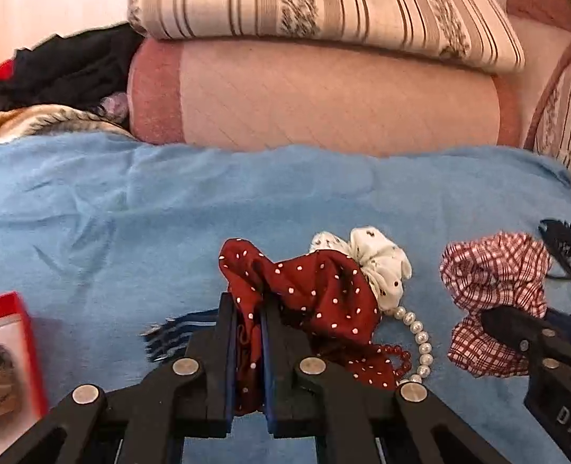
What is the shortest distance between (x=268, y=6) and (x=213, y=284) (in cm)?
38.6

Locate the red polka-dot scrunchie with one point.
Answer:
(321, 303)

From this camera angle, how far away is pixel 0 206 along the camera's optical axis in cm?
29.2

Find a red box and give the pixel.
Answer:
(9, 309)

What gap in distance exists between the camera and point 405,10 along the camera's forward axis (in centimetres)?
41.6

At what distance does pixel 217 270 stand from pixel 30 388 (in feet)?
0.573

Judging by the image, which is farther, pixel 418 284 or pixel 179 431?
pixel 418 284

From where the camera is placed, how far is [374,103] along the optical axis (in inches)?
19.87

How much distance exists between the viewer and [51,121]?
0.428 m

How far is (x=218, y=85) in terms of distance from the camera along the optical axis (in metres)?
0.464

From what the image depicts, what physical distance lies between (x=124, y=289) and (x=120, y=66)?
19.05 inches

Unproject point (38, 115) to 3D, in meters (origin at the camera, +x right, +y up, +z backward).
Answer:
(-0.432, 0.206, -0.426)

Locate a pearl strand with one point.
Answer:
[422, 340]

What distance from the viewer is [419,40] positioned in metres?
0.426

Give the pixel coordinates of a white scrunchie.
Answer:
(379,261)

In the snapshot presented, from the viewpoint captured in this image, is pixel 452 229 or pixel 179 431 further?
pixel 452 229

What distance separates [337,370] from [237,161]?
15.49 inches

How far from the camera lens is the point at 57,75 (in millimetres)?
477

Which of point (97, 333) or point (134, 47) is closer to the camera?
point (97, 333)

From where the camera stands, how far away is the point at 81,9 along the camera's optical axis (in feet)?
1.764

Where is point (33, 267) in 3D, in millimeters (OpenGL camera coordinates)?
(-231, -37, -234)

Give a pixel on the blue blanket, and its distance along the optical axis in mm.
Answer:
(93,203), 317 mm
